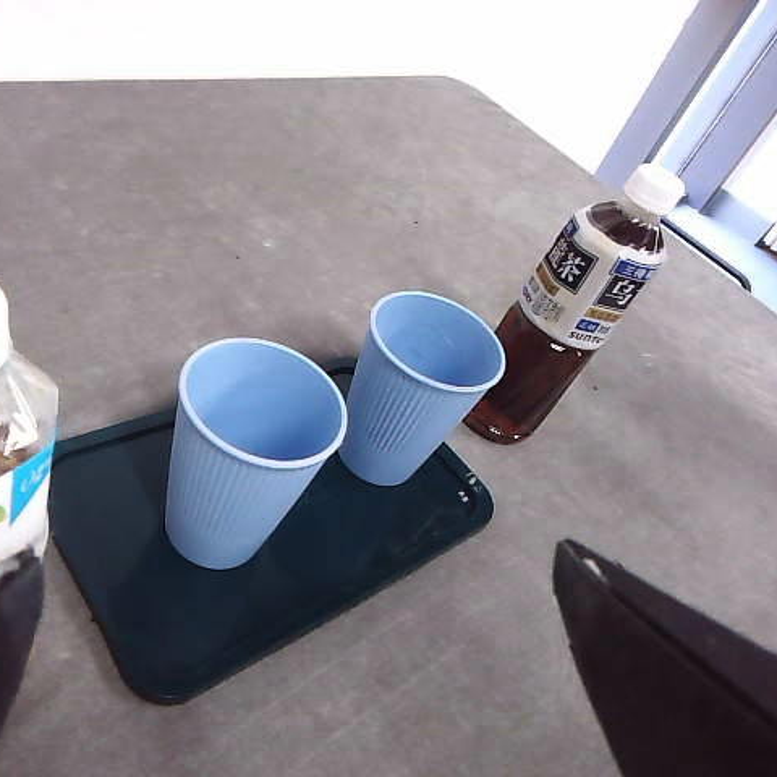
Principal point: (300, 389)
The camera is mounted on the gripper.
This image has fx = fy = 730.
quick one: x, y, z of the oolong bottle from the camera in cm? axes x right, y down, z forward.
(17.4, -5.2, 46.8)
